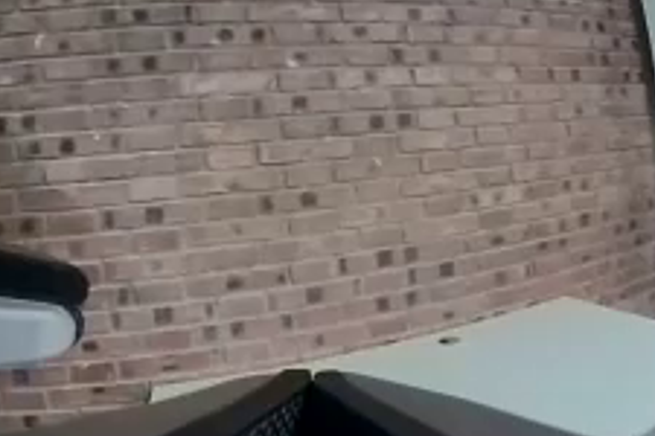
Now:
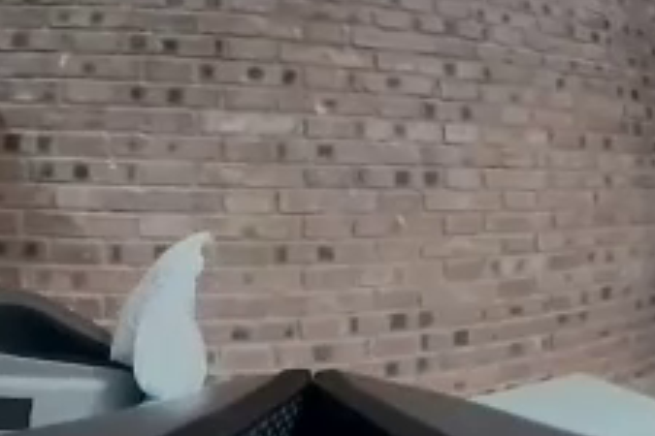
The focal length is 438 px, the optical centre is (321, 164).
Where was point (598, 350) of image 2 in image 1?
[581, 274]
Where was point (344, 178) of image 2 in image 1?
[320, 127]
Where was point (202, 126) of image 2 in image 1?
[178, 90]
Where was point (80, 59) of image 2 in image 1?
[54, 38]
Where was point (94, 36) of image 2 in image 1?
[66, 14]
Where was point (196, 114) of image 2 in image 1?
[172, 79]
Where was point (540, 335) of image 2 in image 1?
[522, 263]
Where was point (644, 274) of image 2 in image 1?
[621, 199]
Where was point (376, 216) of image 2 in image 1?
[354, 160]
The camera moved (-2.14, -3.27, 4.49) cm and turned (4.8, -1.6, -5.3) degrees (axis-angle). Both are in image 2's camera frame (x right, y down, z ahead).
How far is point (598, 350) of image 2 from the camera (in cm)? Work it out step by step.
Match in image 1: (581, 274)
Lens distortion: too large to triangulate
Estimated depth ≈ 114.6 cm
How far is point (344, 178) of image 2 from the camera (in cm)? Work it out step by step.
Match in image 1: (320, 127)
Lens distortion: small
Corrected for the turn = (320, 127) rotated by (-4.8, 1.6, 5.3) degrees = (334, 164)
Shift in y = 164 - 178 = -14 px
Pixels from centre = 164 - 164 = 0 px
Depth = (focal length * move down - pixels from centre * move ahead) / shift = (438 * (-3.27) - 0 * 4.49) / (-14) = (-1432.26 - 0) / (-14) = -1432.26 / (-14) = 102.3 cm
